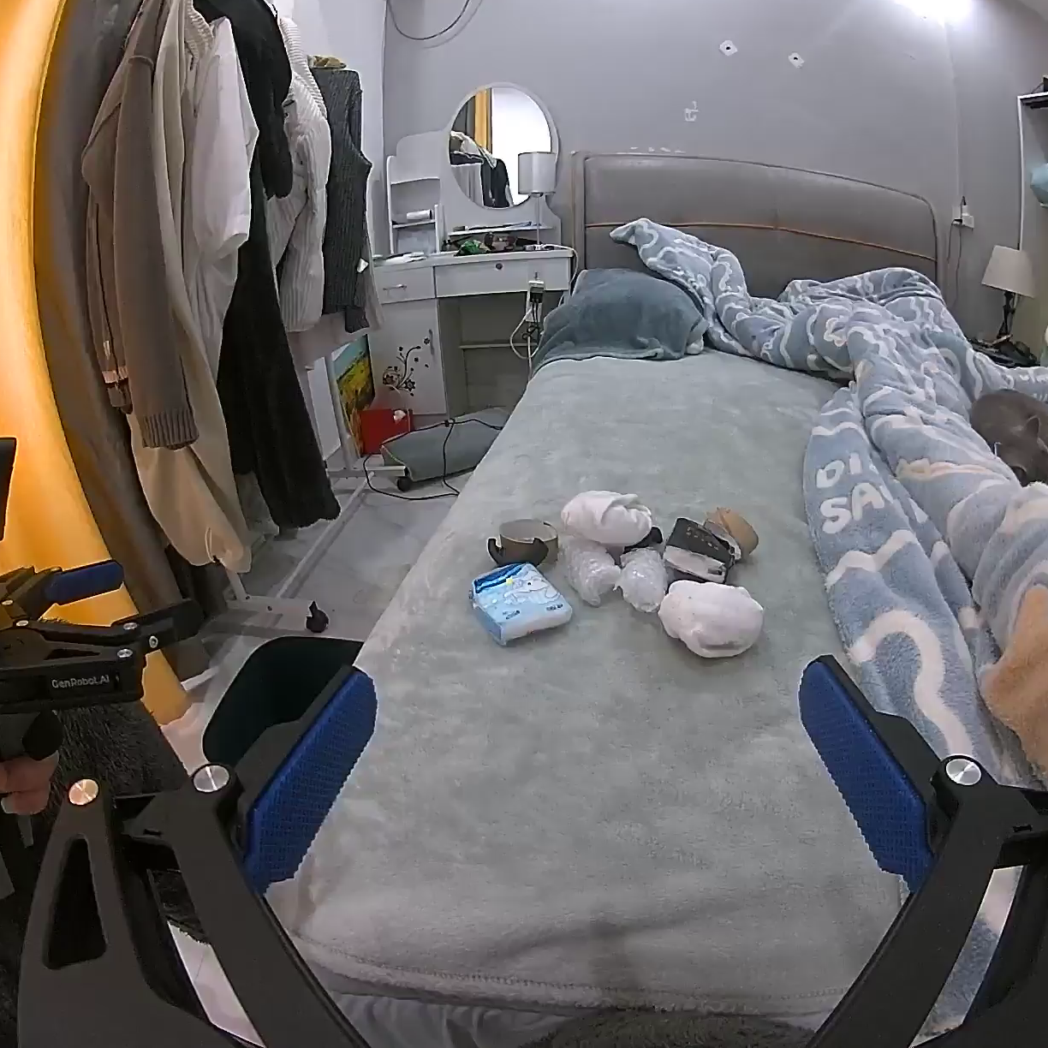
**Question:** A robot must reject the incorrect claim about distance to the camera. Which does it reject: the grey cat is nearer or the blue tissue pack is nearer?
**Answer:** The grey cat is nearer.

**Question:** Compared with panning left, does panning the camera right carry less or more chance of the dark packet located at x=697, y=550 blocking the middle of the view?
**Answer:** More.

**Question:** If a card slides sideways across the lens and the blue tissue pack is still visible after the tape roll is hidden, which side did the card come from, left or right?
**Answer:** Right.

**Question:** Would the grey cat need a longer hook than the blue tissue pack to pull it in to the camera?
**Answer:** Yes.

**Question:** Which would a vertical shutter slit moving right-to-left across the frame expose last, the dark packet located at x=697, y=550 or the blue tissue pack?
**Answer:** The blue tissue pack.

**Question:** Would a person facing the camera see the grey cat to the left of the tape roll?
**Answer:** Yes.

